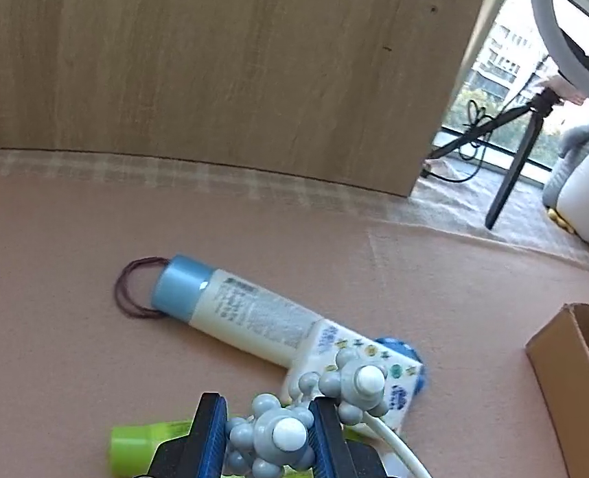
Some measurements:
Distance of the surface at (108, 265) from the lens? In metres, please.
0.281 metres.

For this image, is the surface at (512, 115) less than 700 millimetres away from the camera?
Yes.

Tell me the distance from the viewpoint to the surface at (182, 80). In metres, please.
0.350 metres.

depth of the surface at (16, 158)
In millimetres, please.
336 millimetres.

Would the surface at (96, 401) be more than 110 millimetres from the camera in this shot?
Yes.

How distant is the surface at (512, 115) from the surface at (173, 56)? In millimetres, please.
398 millimetres.

